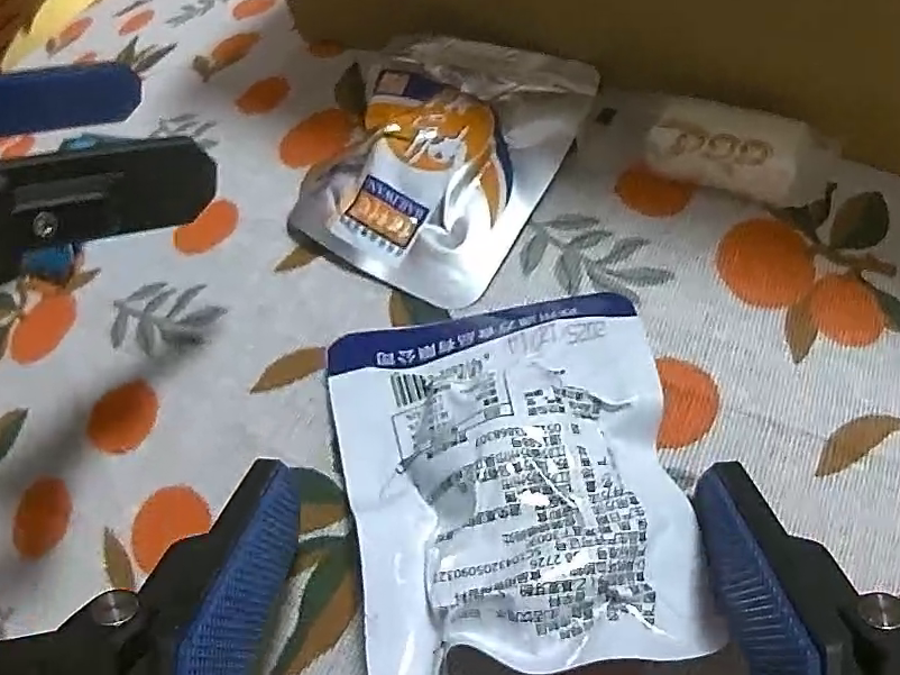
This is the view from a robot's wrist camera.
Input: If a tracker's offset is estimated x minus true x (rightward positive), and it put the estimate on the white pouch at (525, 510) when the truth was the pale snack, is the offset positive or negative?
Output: Negative
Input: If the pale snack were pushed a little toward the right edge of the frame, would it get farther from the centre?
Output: Yes
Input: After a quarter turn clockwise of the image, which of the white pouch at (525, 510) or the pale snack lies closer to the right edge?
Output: The pale snack
